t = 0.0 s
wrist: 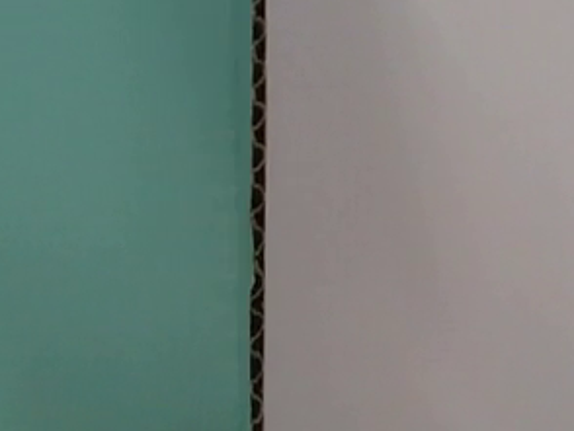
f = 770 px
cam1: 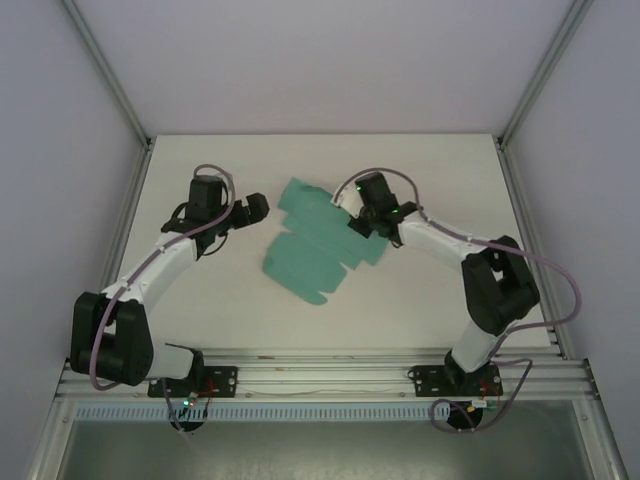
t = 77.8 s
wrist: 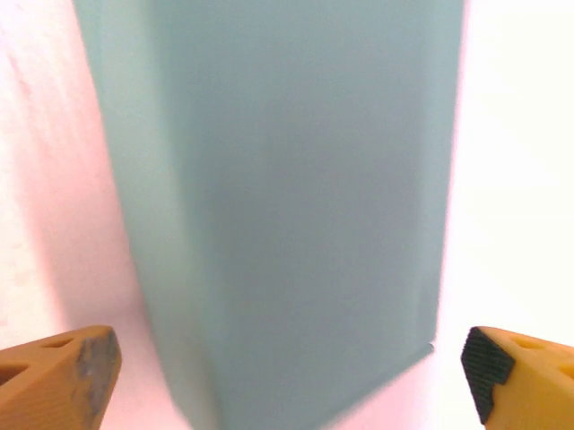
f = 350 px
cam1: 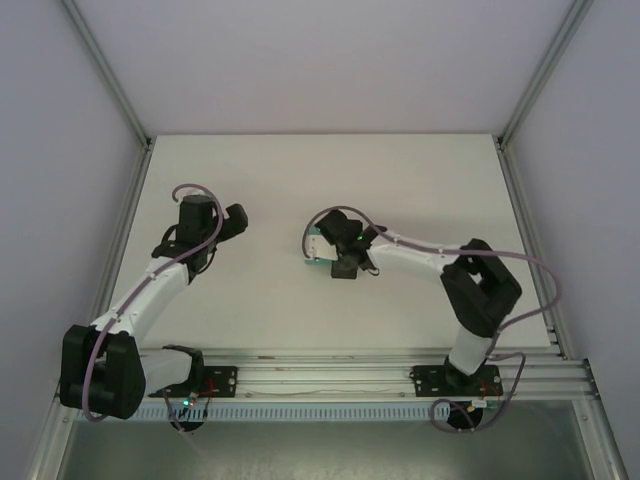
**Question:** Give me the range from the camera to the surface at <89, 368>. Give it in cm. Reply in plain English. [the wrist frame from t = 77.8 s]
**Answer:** Roughly 8.3 cm from the viewpoint.

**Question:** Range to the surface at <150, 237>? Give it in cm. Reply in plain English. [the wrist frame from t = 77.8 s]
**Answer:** Roughly 11.7 cm from the viewpoint.

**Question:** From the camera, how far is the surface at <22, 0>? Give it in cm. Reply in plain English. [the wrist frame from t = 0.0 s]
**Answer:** Estimated at 16.7 cm.

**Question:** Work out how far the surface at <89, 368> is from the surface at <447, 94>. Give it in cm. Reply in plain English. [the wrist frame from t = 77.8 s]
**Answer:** Straight line: 18.8 cm.

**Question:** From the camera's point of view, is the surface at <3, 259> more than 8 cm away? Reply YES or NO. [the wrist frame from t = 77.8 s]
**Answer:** YES

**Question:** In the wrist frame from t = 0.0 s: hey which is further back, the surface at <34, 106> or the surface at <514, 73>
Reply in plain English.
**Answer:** The surface at <514, 73> is further away.

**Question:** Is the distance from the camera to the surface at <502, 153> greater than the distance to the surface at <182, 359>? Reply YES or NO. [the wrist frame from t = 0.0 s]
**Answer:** YES

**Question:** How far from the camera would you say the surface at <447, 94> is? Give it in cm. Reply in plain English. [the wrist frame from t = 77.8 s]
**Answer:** I'd say 17.8 cm.

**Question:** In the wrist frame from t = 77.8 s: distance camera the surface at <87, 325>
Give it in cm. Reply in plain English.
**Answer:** Somewhere near 11.9 cm.

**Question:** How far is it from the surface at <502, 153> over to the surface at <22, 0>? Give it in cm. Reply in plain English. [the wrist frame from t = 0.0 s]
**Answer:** Approximately 16.2 cm.

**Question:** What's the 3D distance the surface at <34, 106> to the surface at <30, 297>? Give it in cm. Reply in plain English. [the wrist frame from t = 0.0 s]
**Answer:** 4.1 cm or so.

